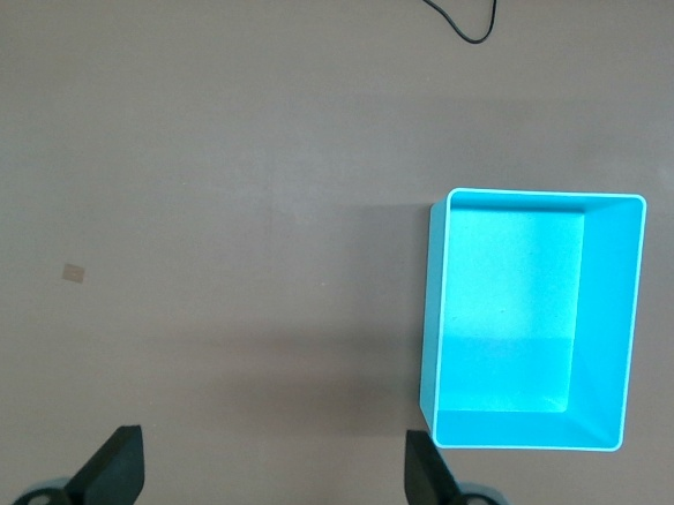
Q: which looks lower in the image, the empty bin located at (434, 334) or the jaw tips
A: In the image, the jaw tips appear lower than the empty bin located at (434, 334).
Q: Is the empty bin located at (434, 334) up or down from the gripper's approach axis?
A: It's down.
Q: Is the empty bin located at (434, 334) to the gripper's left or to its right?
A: Right, that's it.
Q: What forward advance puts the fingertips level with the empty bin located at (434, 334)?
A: 0.402 metres ahead.
